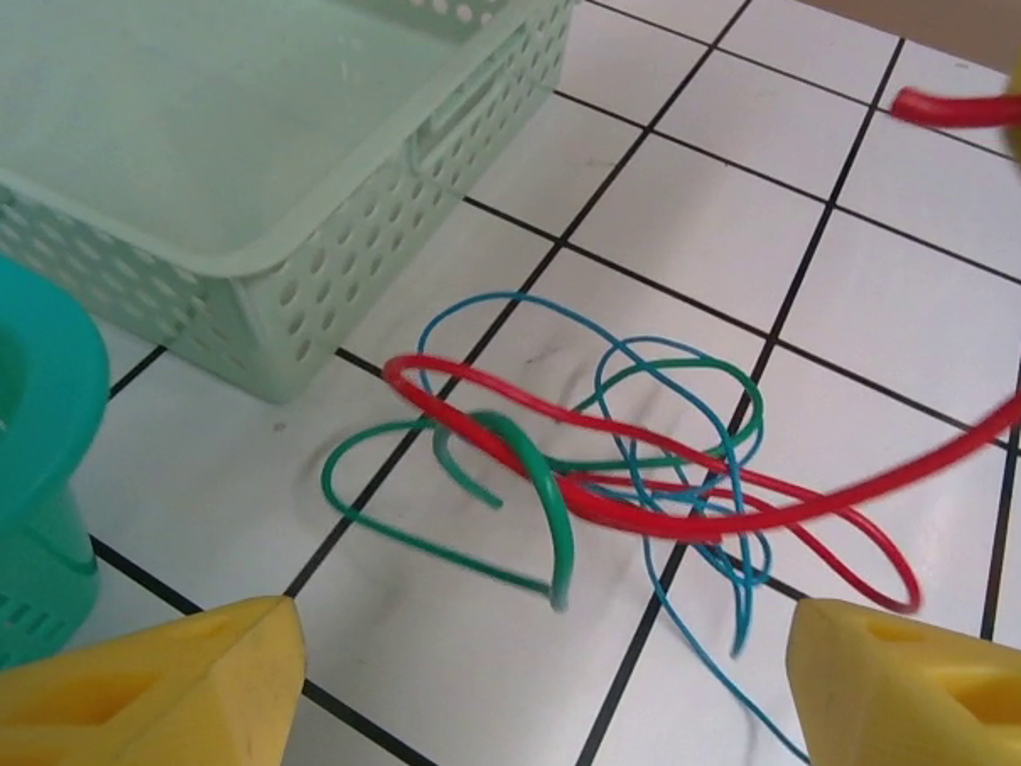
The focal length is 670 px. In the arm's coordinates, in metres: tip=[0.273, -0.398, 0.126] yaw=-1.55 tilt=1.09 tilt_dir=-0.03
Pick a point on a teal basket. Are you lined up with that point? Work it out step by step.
Teal basket: pixel (54, 366)
Spot straight below the gripper: (502, 746)
Offset right in the image ≈ -0.089 m
Offset up in the image ≈ 0.046 m
Image right, in the arm's axes = (cos(yaw), sin(yaw)) = (cos(-1.55), sin(-1.55)) = (0.021, -1.000)
Image up, in the arm's axes = (-sin(yaw), cos(yaw)) = (1.000, 0.021)
Move = offset right × image right + offset up × image up = -0.089 × (0.021, -1.000) + 0.046 × (1.000, 0.021) = (0.044, 0.090) m
Goal = tip + move = (0.273, -0.398) + (0.044, 0.090) = (0.317, -0.308) m
Distance to move = √(0.044² + 0.090²) = 0.100 m
Lined up (within 0.02 m)? 0.100 ≥ 0.02, so no
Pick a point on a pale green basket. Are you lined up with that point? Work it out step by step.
Pale green basket: pixel (233, 151)
Spot straight below the gripper: (502, 746)
Offset right in the image ≈ -0.134 m
Offset up in the image ≈ 0.241 m
Image right, in the arm's axes = (cos(yaw), sin(yaw)) = (cos(-1.55), sin(-1.55)) = (0.021, -1.000)
Image up, in the arm's axes = (-sin(yaw), cos(yaw)) = (1.000, 0.021)
Move = offset right × image right + offset up × image up = -0.134 × (0.021, -1.000) + 0.241 × (1.000, 0.021) = (0.238, 0.139) m
Goal = tip + move = (0.273, -0.398) + (0.238, 0.139) = (0.511, -0.259) m
Distance to move = √(0.238² + 0.139²) = 0.276 m
Lined up (within 0.02 m)? 0.276 ≥ 0.02, so no
